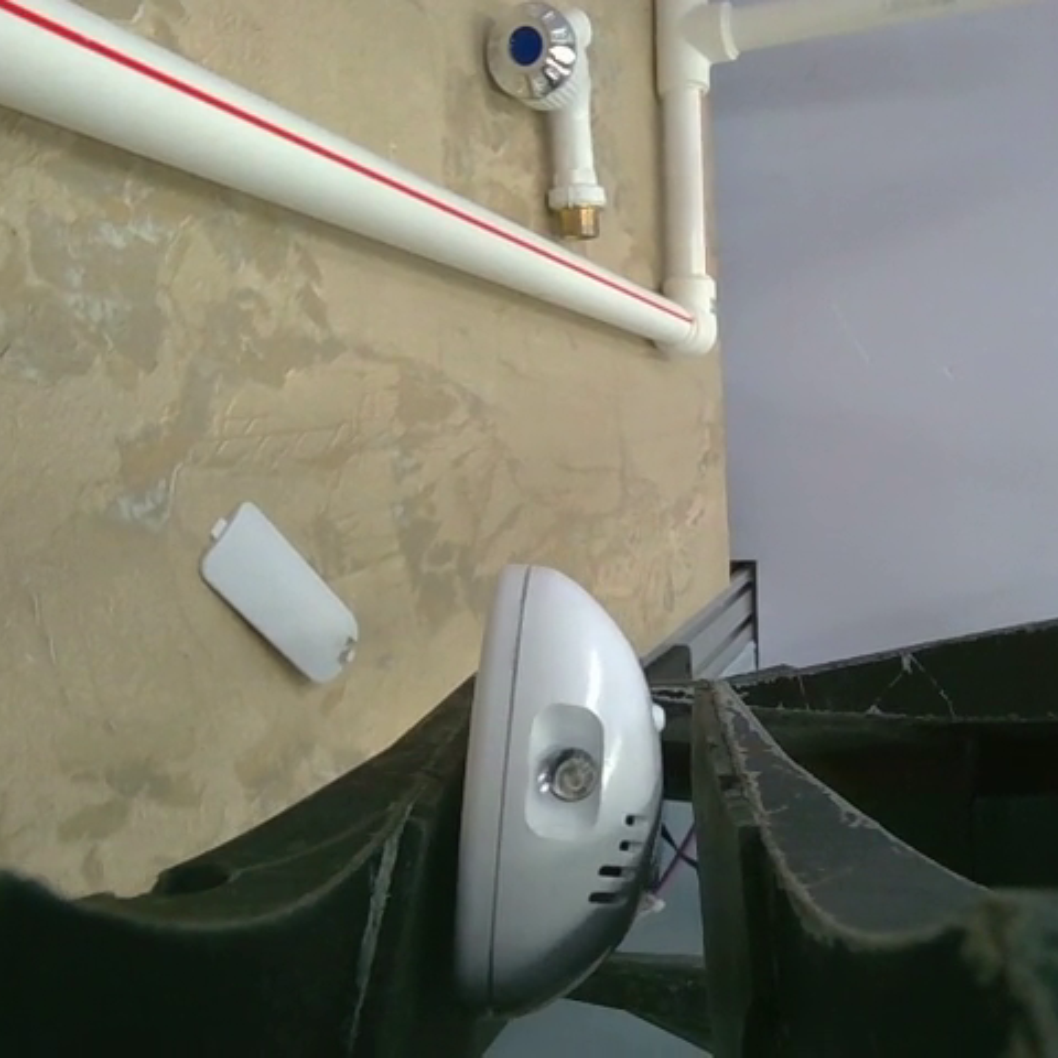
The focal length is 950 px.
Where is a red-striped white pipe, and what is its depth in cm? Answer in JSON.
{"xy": [31, 54], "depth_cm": 18.7}
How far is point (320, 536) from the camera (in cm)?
30.5
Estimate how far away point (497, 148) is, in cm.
41.1
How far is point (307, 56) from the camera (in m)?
0.297
